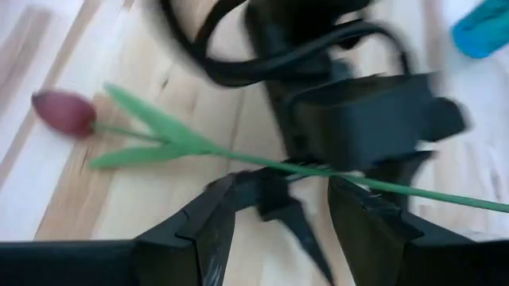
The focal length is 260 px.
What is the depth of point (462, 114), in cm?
17.4
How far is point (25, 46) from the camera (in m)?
0.231
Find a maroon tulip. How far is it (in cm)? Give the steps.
Pixel: (66, 111)
Edge pixels: (58, 130), (68, 92)
Apparent size = sqrt((68 - 58)^2 + (130 - 92)^2) = 39 px
True size ≈ 3.3 cm
Distance from the camera = focal length * true size / apparent size = 260 * 3.3 / 39 = 22.0 cm
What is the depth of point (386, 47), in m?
0.325
